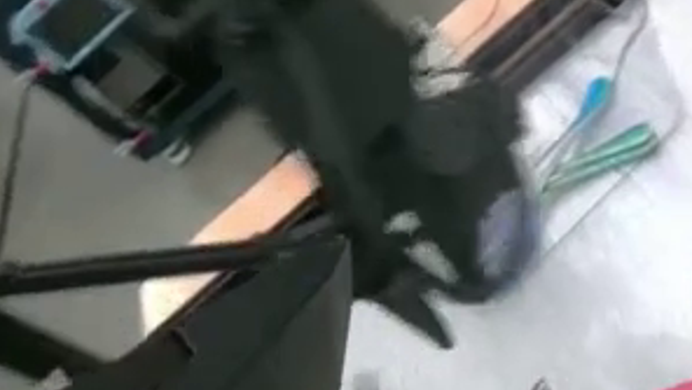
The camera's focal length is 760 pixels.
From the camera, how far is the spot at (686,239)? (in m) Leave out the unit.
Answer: 0.48
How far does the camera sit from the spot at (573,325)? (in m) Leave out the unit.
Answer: 0.51
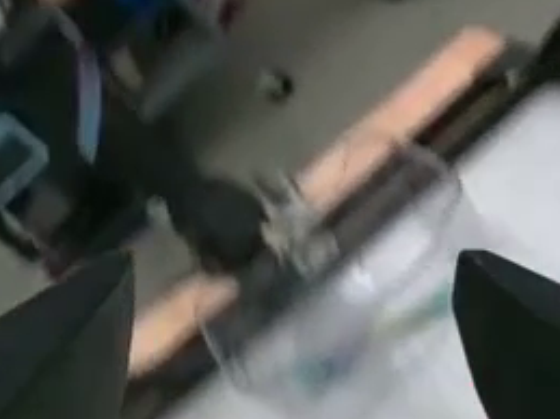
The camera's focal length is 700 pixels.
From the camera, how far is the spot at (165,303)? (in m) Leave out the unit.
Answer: 0.93
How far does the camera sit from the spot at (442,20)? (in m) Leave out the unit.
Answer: 2.61
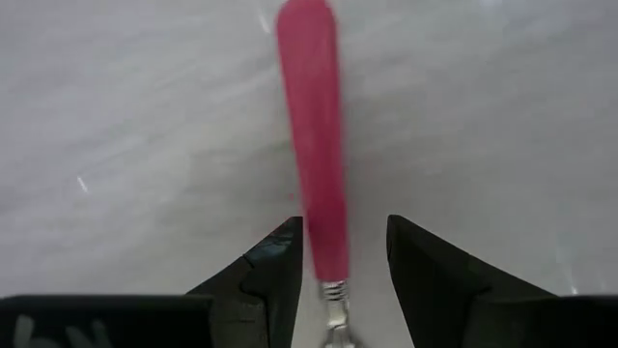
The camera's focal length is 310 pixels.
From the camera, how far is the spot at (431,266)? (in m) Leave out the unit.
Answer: 0.07
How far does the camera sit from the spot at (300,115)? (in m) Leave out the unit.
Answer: 0.11
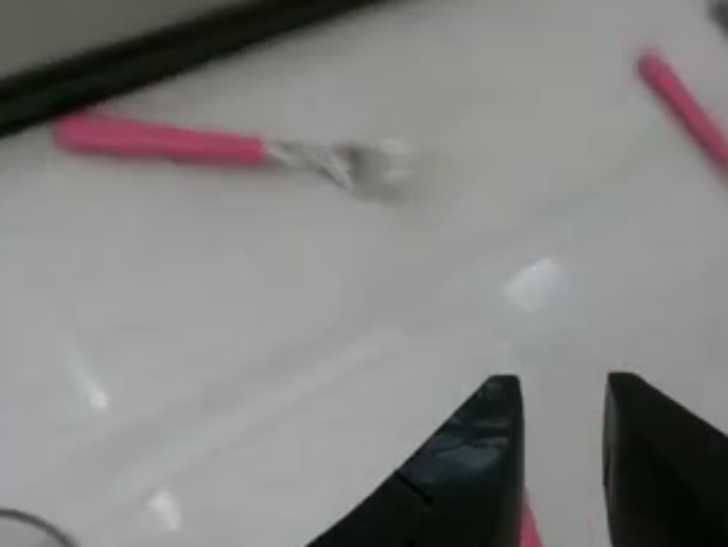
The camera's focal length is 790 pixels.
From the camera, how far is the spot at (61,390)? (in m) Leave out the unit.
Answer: 0.36
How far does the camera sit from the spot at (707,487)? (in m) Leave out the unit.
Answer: 0.07
